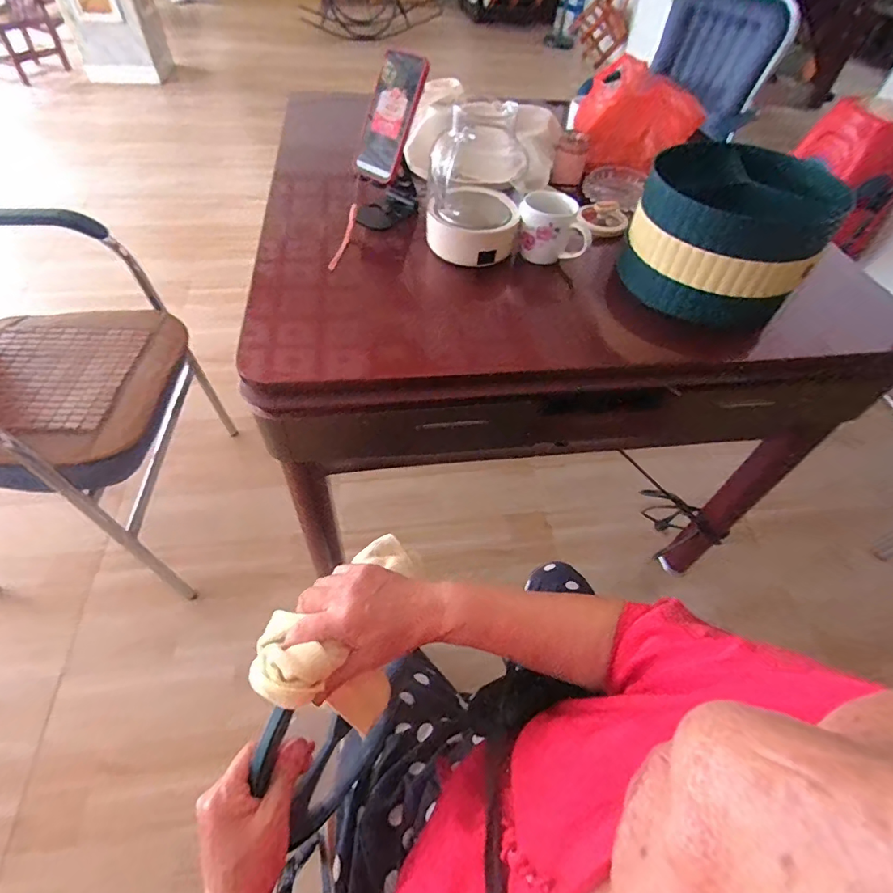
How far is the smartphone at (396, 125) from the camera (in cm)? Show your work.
Edges: (410, 52), (371, 180)
True size across the view ≈ 19.5 cm
Apparent size = sqrt((410 - 371)^2 + (180 - 52)^2) = 134 px
Focal length ≈ 470 px
Distance = focal length * true size / apparent size = 470 * 19.5 / 134 = 68.4 cm
